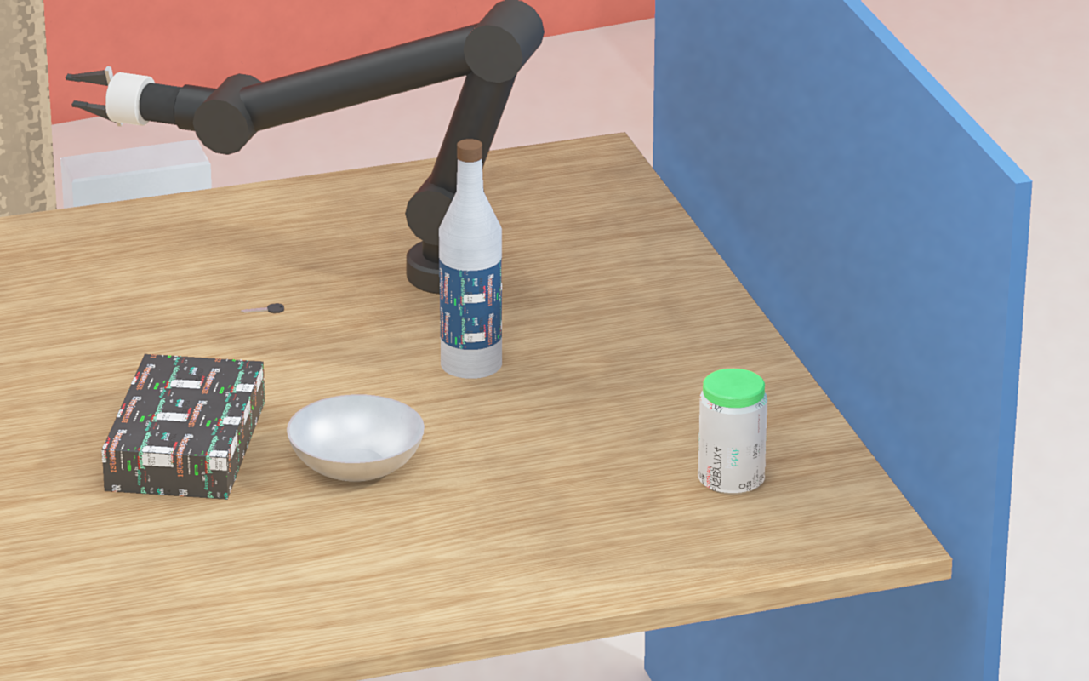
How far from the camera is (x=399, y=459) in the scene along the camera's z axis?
460.4cm

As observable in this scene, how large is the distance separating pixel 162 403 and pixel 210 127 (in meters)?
0.499

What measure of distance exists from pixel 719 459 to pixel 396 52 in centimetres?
72.3

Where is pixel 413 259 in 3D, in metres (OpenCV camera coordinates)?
(-0.168, -0.104, 5.061)

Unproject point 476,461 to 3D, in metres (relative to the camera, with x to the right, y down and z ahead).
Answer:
(-0.081, 0.144, 4.682)

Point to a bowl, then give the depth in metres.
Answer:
(356, 436), 4.715 metres

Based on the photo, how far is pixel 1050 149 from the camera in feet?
24.577

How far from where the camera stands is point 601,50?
7882 mm

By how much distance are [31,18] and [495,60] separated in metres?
2.067

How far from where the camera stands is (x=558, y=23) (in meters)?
7.936

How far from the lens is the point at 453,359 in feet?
15.925

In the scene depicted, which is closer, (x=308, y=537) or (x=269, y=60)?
(x=308, y=537)

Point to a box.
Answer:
(184,426)

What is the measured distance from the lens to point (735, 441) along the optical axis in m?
4.575

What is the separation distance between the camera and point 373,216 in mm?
5244

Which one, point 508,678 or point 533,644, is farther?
point 508,678

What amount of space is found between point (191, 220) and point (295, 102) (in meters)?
0.311

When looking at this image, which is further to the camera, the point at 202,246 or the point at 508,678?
the point at 508,678

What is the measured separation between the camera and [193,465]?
4587mm
